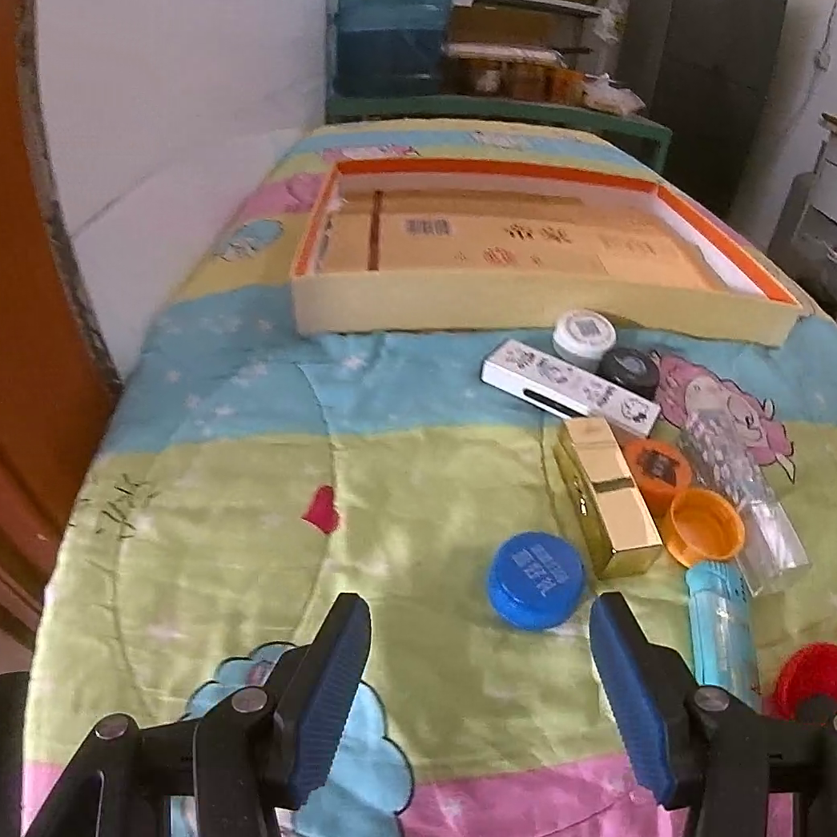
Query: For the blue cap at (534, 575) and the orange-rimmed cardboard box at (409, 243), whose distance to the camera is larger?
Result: the orange-rimmed cardboard box
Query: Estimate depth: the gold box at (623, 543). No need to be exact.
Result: about 15 cm
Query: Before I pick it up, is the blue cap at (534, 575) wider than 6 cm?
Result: no
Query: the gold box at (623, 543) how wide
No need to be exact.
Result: about 2 cm
